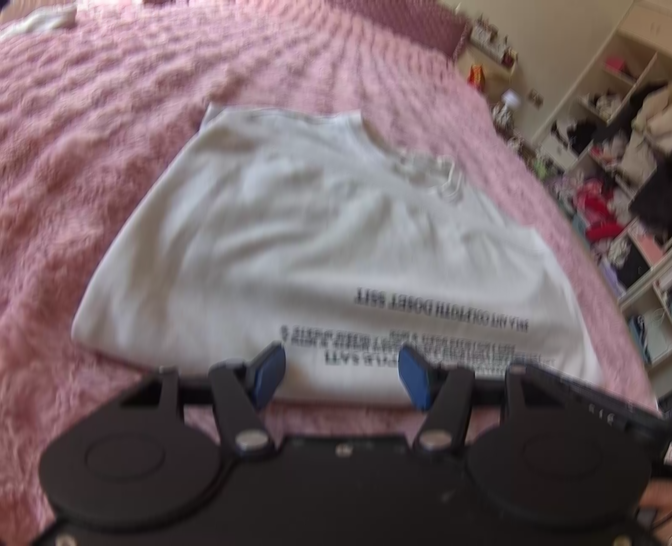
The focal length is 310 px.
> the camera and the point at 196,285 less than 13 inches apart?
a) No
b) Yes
b) Yes
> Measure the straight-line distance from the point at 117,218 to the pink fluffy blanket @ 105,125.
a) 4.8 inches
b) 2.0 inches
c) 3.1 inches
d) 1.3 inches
a) 4.8 inches
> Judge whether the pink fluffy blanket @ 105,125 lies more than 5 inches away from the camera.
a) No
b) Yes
b) Yes
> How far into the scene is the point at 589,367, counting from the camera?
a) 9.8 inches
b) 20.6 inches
a) 9.8 inches
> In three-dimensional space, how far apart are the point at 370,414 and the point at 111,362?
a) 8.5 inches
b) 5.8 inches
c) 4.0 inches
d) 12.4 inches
b) 5.8 inches
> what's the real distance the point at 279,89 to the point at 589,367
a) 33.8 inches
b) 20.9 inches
b) 20.9 inches
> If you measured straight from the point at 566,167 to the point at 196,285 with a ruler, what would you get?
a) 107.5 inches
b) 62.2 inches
a) 107.5 inches
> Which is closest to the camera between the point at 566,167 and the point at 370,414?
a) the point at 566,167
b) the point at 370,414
b) the point at 370,414
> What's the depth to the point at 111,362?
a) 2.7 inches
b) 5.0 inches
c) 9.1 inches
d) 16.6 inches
b) 5.0 inches
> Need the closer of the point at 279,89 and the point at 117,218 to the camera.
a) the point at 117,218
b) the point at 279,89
a) the point at 117,218
